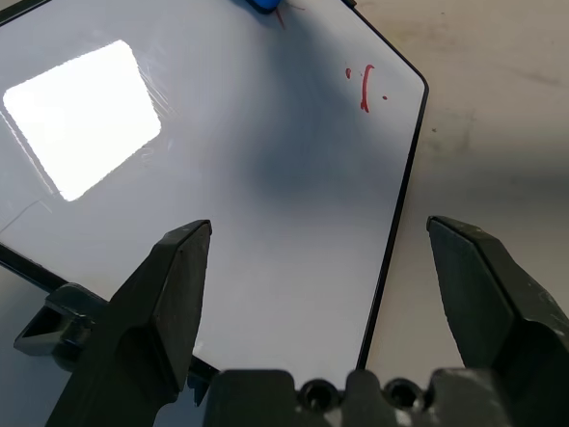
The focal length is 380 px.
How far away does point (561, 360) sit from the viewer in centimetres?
6.8

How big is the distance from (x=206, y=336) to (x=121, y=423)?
2.89 inches

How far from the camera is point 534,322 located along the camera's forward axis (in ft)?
0.238

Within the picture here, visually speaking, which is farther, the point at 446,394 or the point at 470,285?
the point at 470,285

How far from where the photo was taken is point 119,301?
0.077 metres

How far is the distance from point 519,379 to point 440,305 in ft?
0.367

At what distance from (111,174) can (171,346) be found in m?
0.087

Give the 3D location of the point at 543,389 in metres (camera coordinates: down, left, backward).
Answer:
(0.034, -0.050, -0.071)

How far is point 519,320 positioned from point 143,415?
0.250 ft

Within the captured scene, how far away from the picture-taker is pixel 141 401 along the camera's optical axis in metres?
0.074

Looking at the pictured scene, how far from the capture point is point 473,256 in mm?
93

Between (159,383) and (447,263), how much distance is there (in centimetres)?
8.0

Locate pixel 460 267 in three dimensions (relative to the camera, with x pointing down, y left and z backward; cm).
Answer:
(1.4, -4.6, -10.0)

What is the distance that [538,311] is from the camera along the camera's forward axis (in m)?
0.075

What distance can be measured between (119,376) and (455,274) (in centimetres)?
8.4

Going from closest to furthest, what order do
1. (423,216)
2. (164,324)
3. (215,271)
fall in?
(164,324) < (215,271) < (423,216)

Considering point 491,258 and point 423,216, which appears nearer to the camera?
point 491,258

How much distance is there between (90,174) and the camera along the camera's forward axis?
139 millimetres

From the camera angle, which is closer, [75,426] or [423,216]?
[75,426]

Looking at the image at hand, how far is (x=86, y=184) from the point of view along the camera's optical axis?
0.448 ft

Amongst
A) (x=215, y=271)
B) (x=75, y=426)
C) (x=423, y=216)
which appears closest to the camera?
(x=75, y=426)

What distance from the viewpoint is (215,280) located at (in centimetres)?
14.9

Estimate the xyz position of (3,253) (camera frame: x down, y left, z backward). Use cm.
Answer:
(1.2, 8.7, -11.9)
